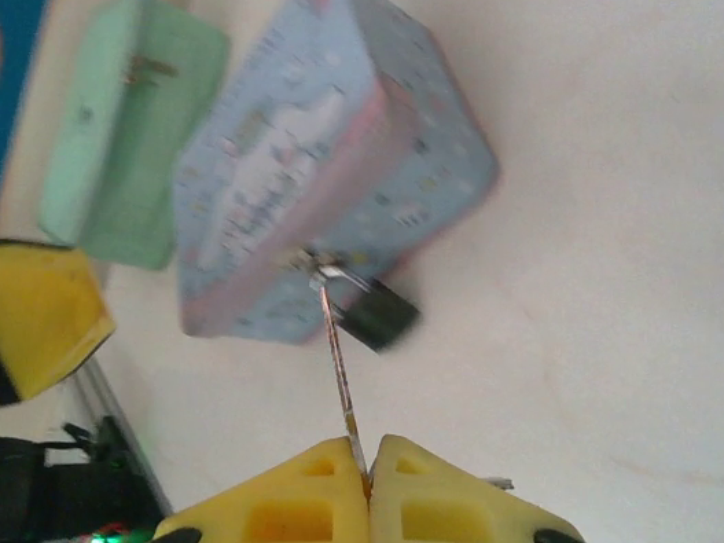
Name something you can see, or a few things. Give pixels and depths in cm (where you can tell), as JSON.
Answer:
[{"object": "light-blue tin", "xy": [323, 153], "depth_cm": 22.3}, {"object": "thin bronze key", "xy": [338, 360]}, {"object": "small dark padlock", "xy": [379, 315], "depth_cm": 25.8}]

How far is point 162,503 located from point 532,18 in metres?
0.437

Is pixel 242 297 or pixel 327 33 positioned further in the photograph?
pixel 242 297

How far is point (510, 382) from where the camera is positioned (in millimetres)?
221

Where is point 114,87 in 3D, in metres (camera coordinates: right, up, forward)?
(-0.214, 0.160, 0.463)

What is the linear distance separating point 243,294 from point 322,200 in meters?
0.072

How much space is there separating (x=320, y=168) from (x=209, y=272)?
0.095 metres

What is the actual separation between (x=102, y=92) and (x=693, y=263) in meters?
0.500

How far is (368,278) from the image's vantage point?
279 millimetres

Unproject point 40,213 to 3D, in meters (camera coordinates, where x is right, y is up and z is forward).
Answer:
(-0.351, 0.063, 0.581)

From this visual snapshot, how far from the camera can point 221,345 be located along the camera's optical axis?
41.4 centimetres

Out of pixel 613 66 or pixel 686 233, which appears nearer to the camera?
pixel 686 233

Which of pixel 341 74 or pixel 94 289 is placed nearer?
pixel 94 289

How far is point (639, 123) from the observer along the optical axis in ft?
0.661

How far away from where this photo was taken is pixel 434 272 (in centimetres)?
26.4

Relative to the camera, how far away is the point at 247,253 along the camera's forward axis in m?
0.255

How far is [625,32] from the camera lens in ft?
0.699

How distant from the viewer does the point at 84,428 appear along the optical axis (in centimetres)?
60.5
